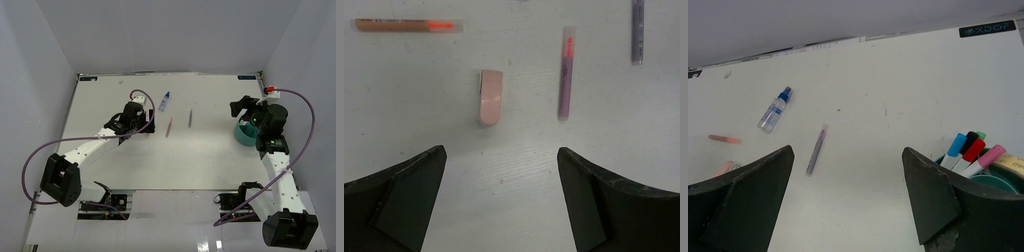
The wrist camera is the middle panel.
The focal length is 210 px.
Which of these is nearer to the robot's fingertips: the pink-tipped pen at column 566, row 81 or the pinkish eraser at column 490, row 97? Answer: the pinkish eraser
